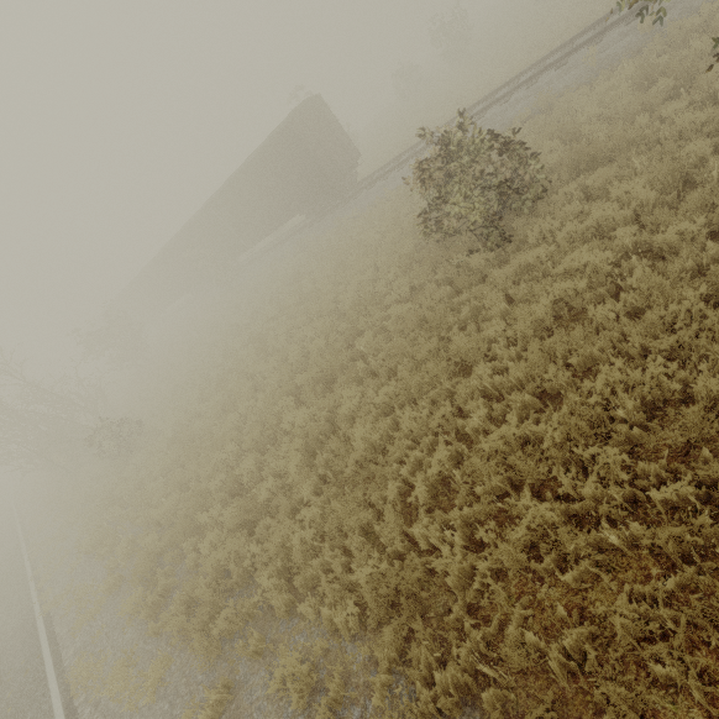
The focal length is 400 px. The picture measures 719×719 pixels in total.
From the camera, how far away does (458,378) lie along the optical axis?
7.03 meters

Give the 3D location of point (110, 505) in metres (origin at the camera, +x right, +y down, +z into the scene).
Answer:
(-8.99, 5.27, 14.11)

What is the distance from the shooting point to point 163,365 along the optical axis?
25.9 m

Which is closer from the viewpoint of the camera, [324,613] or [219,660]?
[324,613]

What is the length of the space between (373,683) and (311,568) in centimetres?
209

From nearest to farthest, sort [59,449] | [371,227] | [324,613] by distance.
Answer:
[324,613], [371,227], [59,449]

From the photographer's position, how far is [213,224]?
26.7 m

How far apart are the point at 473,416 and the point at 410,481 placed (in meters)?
1.38

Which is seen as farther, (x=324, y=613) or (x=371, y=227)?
(x=371, y=227)

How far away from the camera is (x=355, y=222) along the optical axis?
729 inches

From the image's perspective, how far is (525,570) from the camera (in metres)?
4.57

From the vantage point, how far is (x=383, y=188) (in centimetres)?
1803

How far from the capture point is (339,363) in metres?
10.2

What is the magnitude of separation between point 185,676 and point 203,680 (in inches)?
20.9

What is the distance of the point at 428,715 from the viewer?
4031 millimetres

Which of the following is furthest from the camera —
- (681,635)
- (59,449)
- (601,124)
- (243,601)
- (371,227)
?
(59,449)

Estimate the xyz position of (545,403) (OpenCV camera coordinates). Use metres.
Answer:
(2.77, 0.65, 5.93)

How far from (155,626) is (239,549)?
2.59 metres

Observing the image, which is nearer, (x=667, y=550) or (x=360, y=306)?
(x=667, y=550)

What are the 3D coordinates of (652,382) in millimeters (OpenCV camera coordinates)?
(3495, 269, 4748)

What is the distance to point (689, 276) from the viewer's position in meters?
5.35

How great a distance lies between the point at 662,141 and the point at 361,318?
7.16m

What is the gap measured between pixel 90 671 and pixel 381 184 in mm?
20336
